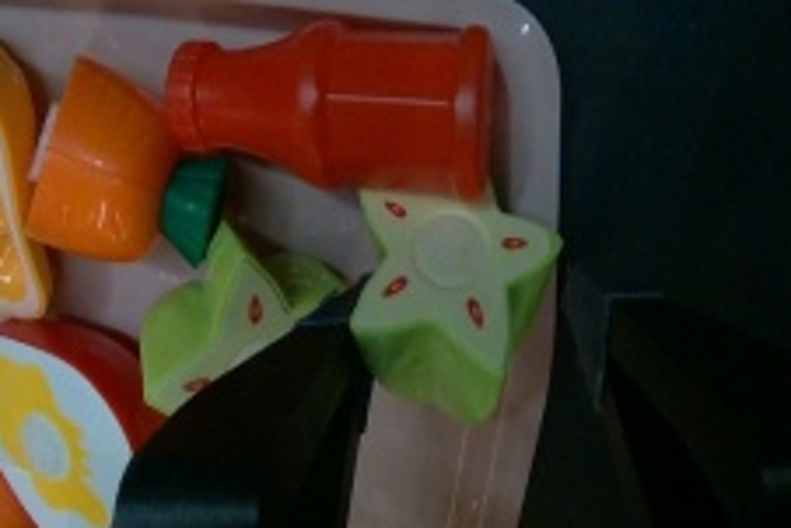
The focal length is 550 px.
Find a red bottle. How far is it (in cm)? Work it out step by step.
Location: (334, 106)
Endpoints: (165, 99), (487, 114)
Span in the image = √((487 − 165)² + (114 − 99)²) = 322 px
Real span ≈ 7.6 cm
Distance from the camera = focal length × real span / span in the image = 550 × 7.6 / 322 = 13.0 cm
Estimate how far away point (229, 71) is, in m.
0.127
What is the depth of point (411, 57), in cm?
12.0
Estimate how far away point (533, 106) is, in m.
0.131
